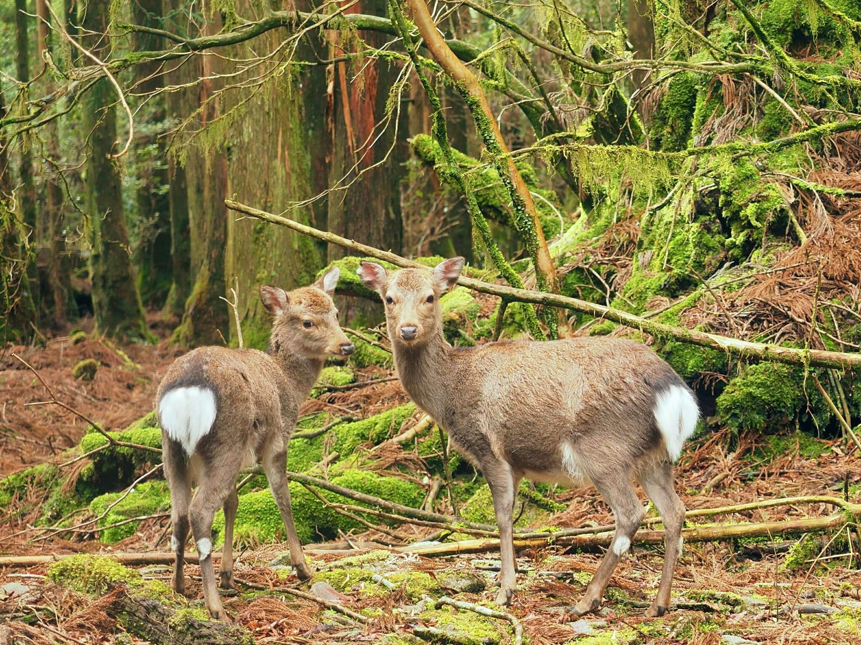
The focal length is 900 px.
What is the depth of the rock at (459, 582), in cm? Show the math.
Opposite edges: (438, 583), (486, 582)
Real size: about 33.8 cm
Apparent size = sqrt((486 - 438)^2 + (583 - 582)^2) = 48 px
Distance = focal length * real size / apparent size = 900 * 33.8 / 48 = 633.7 cm
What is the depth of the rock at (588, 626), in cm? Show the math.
Opposite edges: (569, 624), (607, 625)
Real size: about 23.9 cm
Apparent size = sqrt((607 - 569)^2 + (625 - 624)^2) = 38 px
Distance = focal length * real size / apparent size = 900 * 23.9 / 38 = 566.1 cm
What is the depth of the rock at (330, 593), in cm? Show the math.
Opposite edges: (311, 584), (346, 602)
Real size: about 26.9 cm
Apparent size = sqrt((346 - 311)^2 + (602 - 584)^2) = 39 px
Distance = focal length * real size / apparent size = 900 * 26.9 / 39 = 620.8 cm
